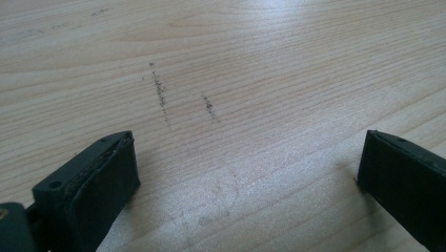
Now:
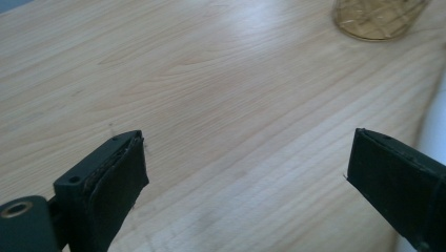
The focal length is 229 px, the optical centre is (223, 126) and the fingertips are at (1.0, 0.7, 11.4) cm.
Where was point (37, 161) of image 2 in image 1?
[26, 101]
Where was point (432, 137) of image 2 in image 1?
out of view
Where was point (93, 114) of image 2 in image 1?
[123, 46]
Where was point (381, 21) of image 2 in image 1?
out of view
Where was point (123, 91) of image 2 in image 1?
[173, 21]
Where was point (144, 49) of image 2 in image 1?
out of view
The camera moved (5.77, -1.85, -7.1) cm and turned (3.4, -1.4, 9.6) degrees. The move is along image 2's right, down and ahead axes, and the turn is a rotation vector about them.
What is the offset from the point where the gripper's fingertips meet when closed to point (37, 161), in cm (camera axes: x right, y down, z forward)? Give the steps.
Same point in image 1: (26, 101)
Lens distortion: small
Corrected for the turn = (26, 101) rotated by (-3.4, 1.4, -9.6) degrees = (35, 147)
Shift in y = 147 − 161 = -14 px
Pixels from centre = 147 − 126 = 21 px
Depth = (focal length × move down − pixels from centre × move ahead) ÷ shift = (229 × (-1.85) − 21 × (-7.1)) ÷ (-14) = (-423.65 − (-149.1)) ÷ (-14) = -274.55 ÷ (-14) = 19.6 cm
Right of the camera ≈ -16.1 cm
Down from the camera ≈ 3.0 cm
Offset = (right, down, depth) − fingertips = (-16.1, 3.0, 19.6) − (1.0, 0.7, 11.4) = (-17.1, 2.3, 8.2) cm
If I closed now, would that point be between the fingertips? no
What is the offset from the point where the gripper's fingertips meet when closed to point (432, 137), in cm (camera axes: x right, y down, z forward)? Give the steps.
Same point in image 1: out of view, so can't triangulate
Depth by eye ≈ 15.7 cm
Right of the camera ≈ 14.5 cm
Down from the camera ≈ 0.8 cm
Offset = (right, down, depth) − fingertips = (14.5, 0.8, 15.7) − (1.0, 0.7, 11.4) = (13.5, 0.1, 4.3) cm
If I closed now, would that point be between the fingertips? no
